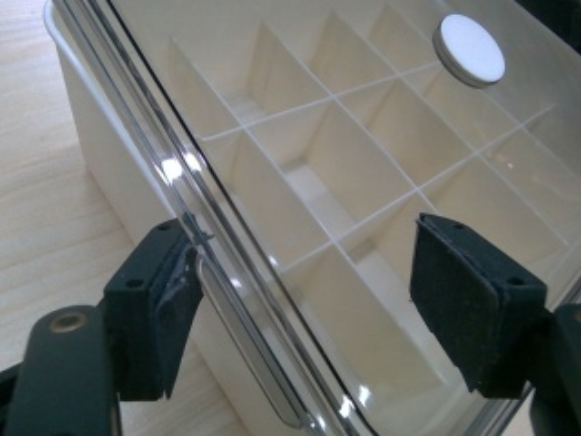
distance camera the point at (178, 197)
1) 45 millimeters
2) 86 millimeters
2)
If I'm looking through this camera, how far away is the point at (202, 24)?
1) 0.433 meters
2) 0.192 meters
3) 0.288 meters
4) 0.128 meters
2)
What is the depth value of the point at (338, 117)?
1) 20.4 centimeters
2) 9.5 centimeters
1)
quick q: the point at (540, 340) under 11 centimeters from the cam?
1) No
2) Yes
2)
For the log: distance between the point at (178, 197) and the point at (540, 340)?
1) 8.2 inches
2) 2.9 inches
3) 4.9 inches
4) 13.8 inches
2)
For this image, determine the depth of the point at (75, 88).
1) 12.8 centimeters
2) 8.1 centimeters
1)
